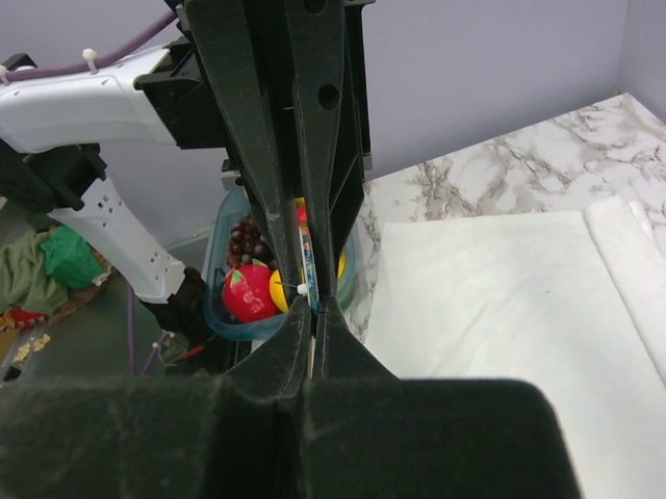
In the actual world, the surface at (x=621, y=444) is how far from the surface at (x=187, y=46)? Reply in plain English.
The distance is about 52.5 cm.

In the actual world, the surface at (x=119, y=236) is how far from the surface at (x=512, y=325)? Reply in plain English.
The distance is about 49.8 cm.

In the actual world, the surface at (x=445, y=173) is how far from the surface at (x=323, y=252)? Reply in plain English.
The distance is about 62.8 cm.

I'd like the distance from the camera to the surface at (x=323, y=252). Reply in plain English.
I'd estimate 15.4 cm.

